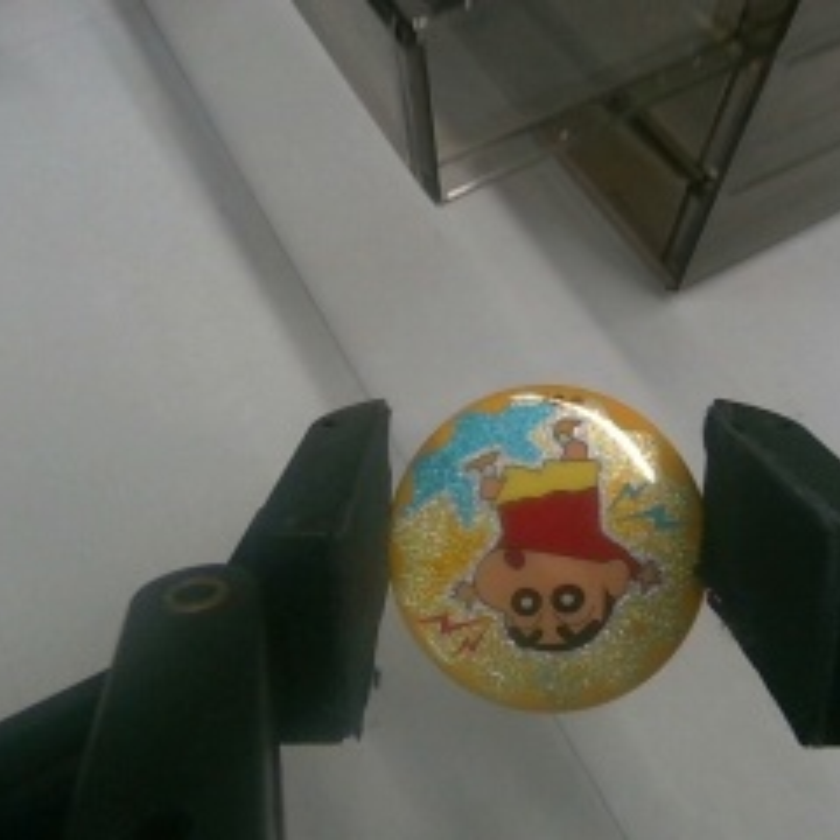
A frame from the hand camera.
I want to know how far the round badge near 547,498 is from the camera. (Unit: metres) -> 0.085 m from the camera.
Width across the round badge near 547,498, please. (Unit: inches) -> Approximately 1.4 in.
